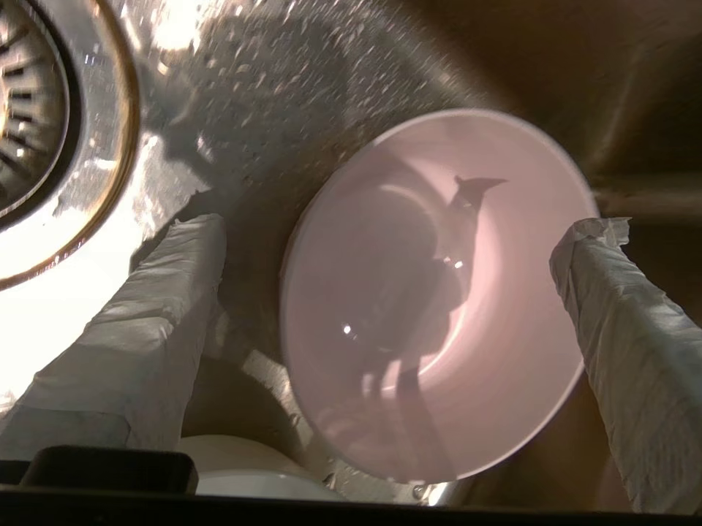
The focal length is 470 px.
**Question:** Which object lies further away from the lens, point [538, 355] or point [133, 105]?
**Answer:** Of point [538, 355] and point [133, 105], the more distant from the viewpoint is point [538, 355].

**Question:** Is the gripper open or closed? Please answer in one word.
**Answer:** Open

**Question:** Please tell me the depth of point [469, 374] as seen from the camera. Roughly is fine.
**Answer:** Point [469, 374] sits 215 millimetres from the camera.

**Question:** What's the range from the camera to the pale pink bowl at pixel [435, 293]? Roughly is fine.
**Answer:** From the lens, the pale pink bowl at pixel [435, 293] is about 206 millimetres away.

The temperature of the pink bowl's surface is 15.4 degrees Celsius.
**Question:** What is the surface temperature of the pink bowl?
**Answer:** 15.4 degrees Celsius

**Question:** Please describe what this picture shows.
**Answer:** The picture shows a pale pink bowl resting in a wet metal sink between two gripper fingers wrapped in whitish tape, with a slotted drain at the upper left and part of a white object at the bottom.

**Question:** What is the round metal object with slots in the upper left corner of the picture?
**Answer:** It is a sink drain strainer.

**Question:** Work out how far point [360, 353] is from the camera's viewpoint. Roughly is fine.
**Answer:** From where the picture was taken, point [360, 353] is about 194 millimetres away.

